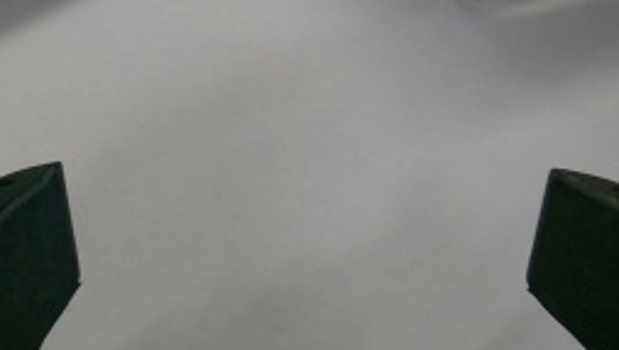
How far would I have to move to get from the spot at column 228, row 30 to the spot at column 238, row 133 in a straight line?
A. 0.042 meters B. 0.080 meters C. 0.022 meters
A. 0.042 meters
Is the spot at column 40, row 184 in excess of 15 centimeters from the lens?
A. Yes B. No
B. No
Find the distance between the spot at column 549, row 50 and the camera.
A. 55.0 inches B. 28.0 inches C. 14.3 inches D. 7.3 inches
D. 7.3 inches
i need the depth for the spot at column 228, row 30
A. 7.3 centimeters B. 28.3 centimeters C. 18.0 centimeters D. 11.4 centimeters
C. 18.0 centimeters
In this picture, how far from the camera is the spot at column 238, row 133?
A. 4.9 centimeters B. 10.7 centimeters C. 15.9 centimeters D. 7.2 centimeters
C. 15.9 centimeters
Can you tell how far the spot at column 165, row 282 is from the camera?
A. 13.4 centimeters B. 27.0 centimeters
A. 13.4 centimeters
